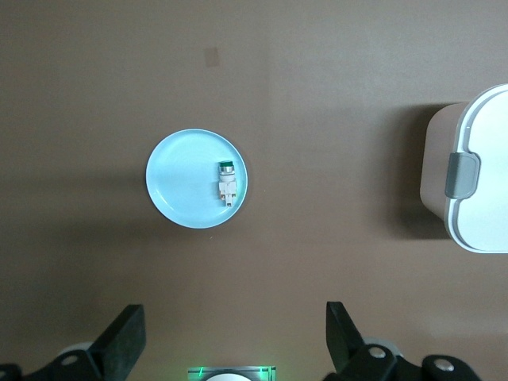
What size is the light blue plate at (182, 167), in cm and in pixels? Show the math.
Physical span ≈ 18.5 cm
Opposite edges: (146, 178), (247, 178)
Span in the image = 247 − 146 = 101 px
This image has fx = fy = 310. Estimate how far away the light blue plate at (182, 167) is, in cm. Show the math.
Distance from the camera = focal length × physical span ÷ span in the image = 310 × 18.5 ÷ 101 = 56.8 cm
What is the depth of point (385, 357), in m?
0.101
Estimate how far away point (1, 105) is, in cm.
54.4
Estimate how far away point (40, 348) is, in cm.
66.7
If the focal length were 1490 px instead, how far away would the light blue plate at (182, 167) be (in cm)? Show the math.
Distance from the camera = focal length × physical span ÷ span in the image = 1490 × 18.5 ÷ 101 = 272.9 cm
